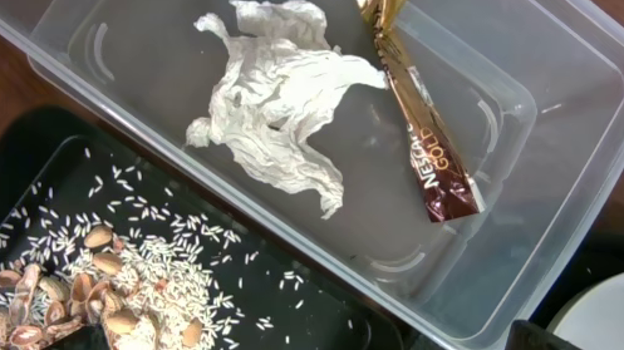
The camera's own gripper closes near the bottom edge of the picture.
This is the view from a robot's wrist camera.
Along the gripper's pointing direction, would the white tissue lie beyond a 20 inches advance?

No

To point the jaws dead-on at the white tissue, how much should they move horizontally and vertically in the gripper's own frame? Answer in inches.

Left 0.5 inches, up 1.2 inches

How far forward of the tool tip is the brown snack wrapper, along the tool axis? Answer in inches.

6.8 inches

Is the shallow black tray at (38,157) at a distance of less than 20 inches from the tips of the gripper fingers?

Yes

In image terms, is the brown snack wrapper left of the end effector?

No

